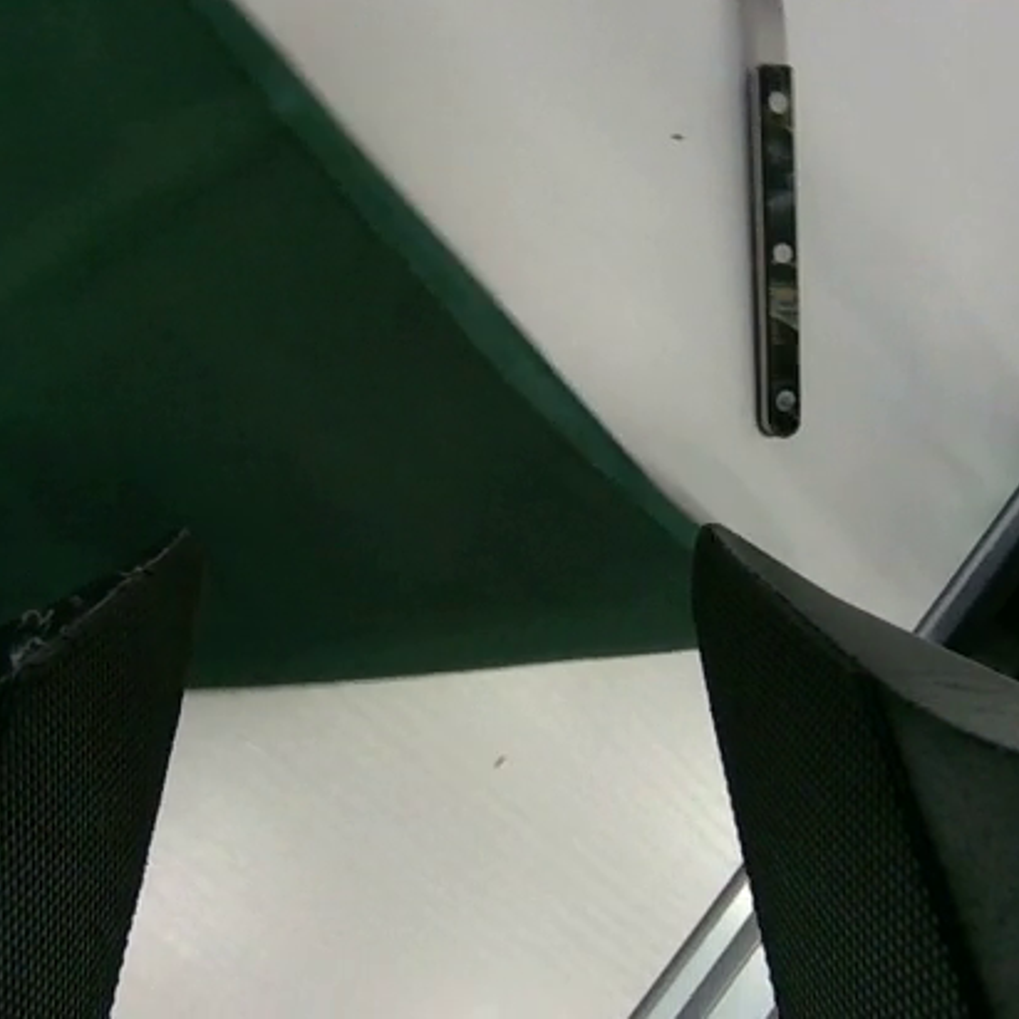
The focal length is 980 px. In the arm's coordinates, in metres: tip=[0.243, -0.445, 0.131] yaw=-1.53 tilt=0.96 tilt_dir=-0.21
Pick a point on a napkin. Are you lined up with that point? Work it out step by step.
Napkin: pixel (16, 276)
Spot straight below the gripper: (299, 513)
Offset right in the picture ≈ -0.070 m
Offset up in the picture ≈ 0.059 m
Picture right, in the arm's axes = (cos(yaw), sin(yaw)) = (cos(-1.53), sin(-1.53)) = (0.041, -0.999)
Picture up, in the arm's axes = (-sin(yaw), cos(yaw)) = (0.999, 0.041)
Move = offset right * picture right + offset up * picture up = -0.070 * (0.041, -0.999) + 0.059 * (0.999, 0.041) = (0.056, 0.072) m
Target = tip + move = (0.243, -0.445) + (0.056, 0.072) = (0.299, -0.373) m
Length of the move = sqrt(0.056^2 + 0.072^2) = 0.091 m
Lined up (within 0.02 m)? 0.091 >= 0.02, so no
